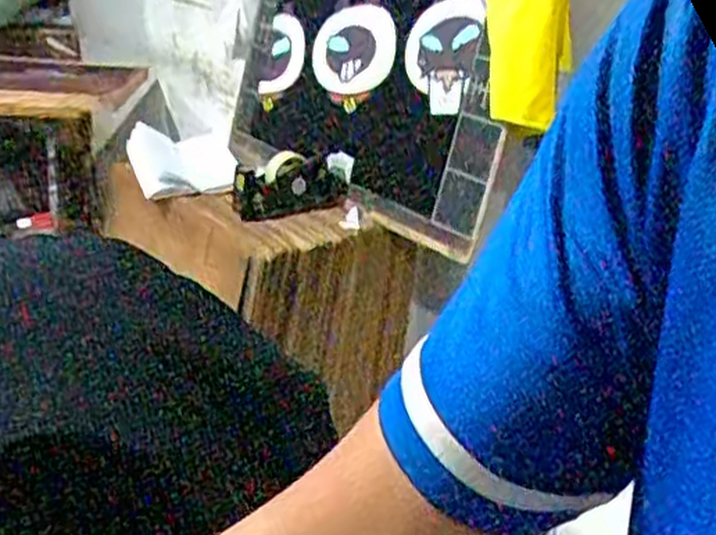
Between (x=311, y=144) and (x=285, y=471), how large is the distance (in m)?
0.672

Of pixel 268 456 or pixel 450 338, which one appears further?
pixel 268 456

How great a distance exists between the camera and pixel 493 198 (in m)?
1.413

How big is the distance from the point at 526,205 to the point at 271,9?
1.626m

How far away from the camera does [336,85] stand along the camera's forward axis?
1.657 meters

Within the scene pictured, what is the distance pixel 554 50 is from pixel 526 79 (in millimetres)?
62

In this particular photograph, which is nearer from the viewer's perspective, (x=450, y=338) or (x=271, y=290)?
(x=450, y=338)

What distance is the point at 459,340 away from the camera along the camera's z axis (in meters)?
0.297

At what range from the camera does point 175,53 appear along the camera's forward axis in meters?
2.350

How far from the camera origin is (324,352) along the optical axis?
5.461ft

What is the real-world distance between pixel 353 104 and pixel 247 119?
382mm

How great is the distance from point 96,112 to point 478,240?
1.607 meters

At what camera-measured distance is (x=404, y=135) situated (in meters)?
1.585

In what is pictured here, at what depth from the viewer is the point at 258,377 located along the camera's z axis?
156.4 cm

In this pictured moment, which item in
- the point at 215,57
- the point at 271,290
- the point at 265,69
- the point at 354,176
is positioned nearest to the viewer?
the point at 271,290

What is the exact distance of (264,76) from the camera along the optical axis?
1864mm

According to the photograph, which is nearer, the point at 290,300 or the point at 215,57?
the point at 290,300

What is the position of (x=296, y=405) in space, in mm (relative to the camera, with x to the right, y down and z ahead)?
(-124, 277, 1687)

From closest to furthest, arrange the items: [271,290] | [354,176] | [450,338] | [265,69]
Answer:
1. [450,338]
2. [271,290]
3. [354,176]
4. [265,69]

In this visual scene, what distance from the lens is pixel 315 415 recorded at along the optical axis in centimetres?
172.9

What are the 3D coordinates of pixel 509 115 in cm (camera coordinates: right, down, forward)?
(25.1, -25.1, 137.6)

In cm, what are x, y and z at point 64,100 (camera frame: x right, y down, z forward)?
(-81.8, -46.6, 234.3)

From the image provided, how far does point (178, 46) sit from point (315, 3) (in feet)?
2.243
